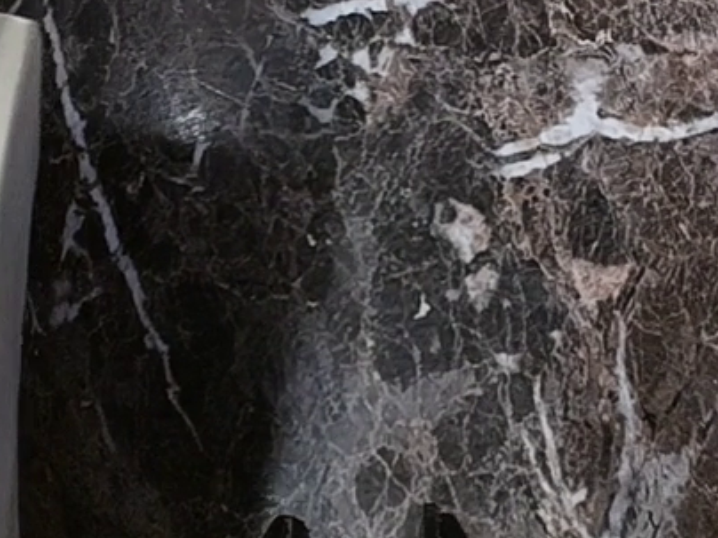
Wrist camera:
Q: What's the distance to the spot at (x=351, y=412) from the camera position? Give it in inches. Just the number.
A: 6.3
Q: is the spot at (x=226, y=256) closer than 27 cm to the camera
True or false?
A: True.
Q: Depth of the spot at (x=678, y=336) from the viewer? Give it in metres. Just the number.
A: 0.134
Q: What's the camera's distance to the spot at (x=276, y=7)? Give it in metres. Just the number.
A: 0.172
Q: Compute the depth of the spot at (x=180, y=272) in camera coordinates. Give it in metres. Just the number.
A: 0.177
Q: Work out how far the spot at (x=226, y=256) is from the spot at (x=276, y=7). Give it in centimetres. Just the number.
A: 7.7
